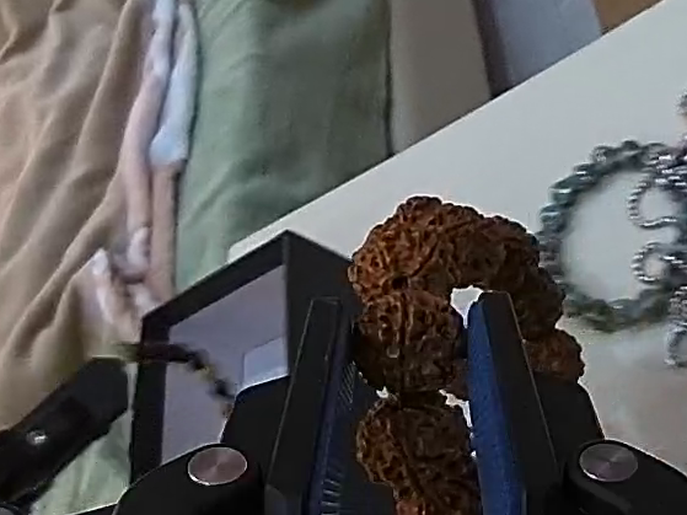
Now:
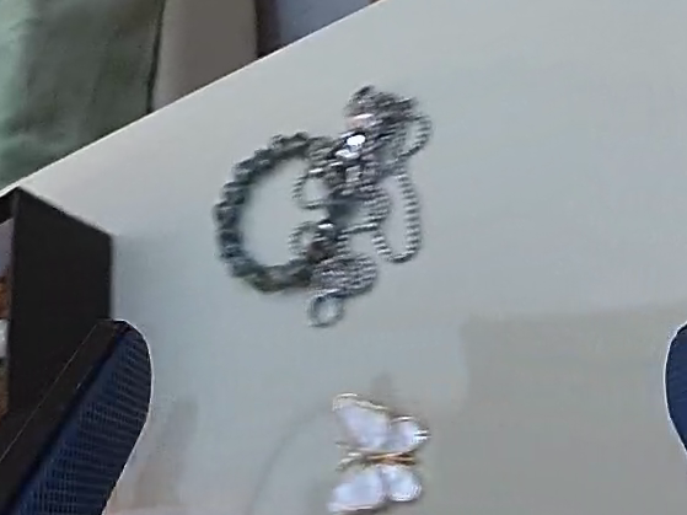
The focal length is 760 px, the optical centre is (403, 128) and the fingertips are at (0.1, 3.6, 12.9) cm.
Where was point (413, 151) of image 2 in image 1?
out of view
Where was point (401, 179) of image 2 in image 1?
out of view
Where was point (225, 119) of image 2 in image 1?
[525, 138]
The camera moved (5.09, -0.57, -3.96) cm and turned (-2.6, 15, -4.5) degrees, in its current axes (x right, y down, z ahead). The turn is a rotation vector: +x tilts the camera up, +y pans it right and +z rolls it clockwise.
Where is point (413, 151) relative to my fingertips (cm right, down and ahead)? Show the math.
Same point in image 1: out of view, so can't triangulate
Depth by eye ≈ 27.8 cm
Right of the camera = (x - centre x) · depth / focal length = (413 - 403) · 27.8 / 760 = 0.4 cm
Down from the camera = (y - centre y) · depth / focal length = (151 - 128) · 27.8 / 760 = 0.8 cm
From the fingertips = (right, down, depth) - fingertips = (0.4, 0.8, 27.8) - (0.1, 3.6, 12.9) = (0.3, -2.8, 14.9) cm
Between the fingers? no
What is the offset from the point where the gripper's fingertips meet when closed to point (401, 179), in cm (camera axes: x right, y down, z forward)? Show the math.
Same point in image 1: out of view, so can't triangulate
Depth by eye ≈ 27.5 cm
Right of the camera = (x - centre x) · depth / focal length = (401 - 403) · 27.5 / 760 = -0.1 cm
Down from the camera = (y - centre y) · depth / focal length = (179 - 128) · 27.5 / 760 = 1.8 cm
From the fingertips = (right, down, depth) - fingertips = (-0.1, 1.8, 27.5) - (0.1, 3.6, 12.9) = (-0.2, -1.8, 14.6) cm
Between the fingers? no
